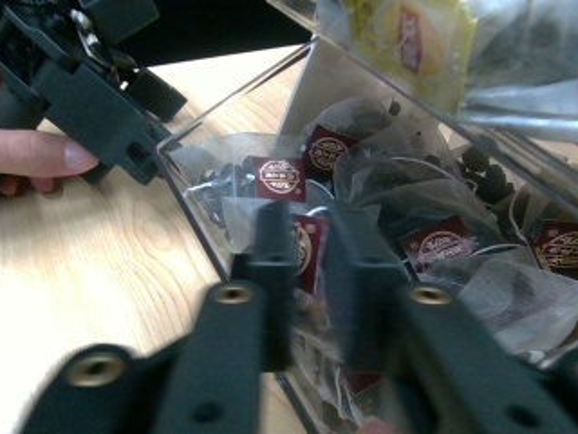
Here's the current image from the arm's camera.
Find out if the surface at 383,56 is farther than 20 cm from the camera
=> no
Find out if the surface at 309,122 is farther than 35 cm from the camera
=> no
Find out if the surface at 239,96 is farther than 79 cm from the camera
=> no
